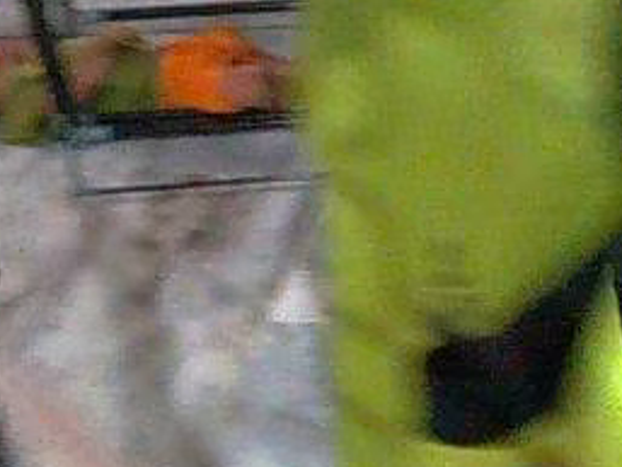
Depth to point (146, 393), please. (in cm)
Around 104.1 centimetres.

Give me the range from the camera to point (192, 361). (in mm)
Around 1078 millimetres.

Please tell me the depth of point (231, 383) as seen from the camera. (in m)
Around 1.057 metres.

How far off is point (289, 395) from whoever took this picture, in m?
Around 1.049 metres.

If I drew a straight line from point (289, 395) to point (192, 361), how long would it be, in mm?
Around 115 millimetres.

